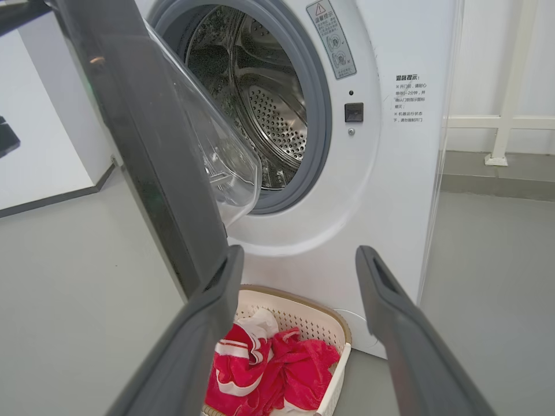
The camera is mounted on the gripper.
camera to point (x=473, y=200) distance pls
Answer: Looks like 36.6 inches.
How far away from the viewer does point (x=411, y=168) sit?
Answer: The depth is 12.2 inches.
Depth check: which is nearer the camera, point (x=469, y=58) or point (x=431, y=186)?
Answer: It's point (x=431, y=186).
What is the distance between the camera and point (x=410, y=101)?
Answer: Roughly 11.0 inches.
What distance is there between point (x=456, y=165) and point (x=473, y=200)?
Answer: approx 6.2 inches
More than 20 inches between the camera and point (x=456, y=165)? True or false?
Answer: True.
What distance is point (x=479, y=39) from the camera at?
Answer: Somewhere near 35.7 inches.
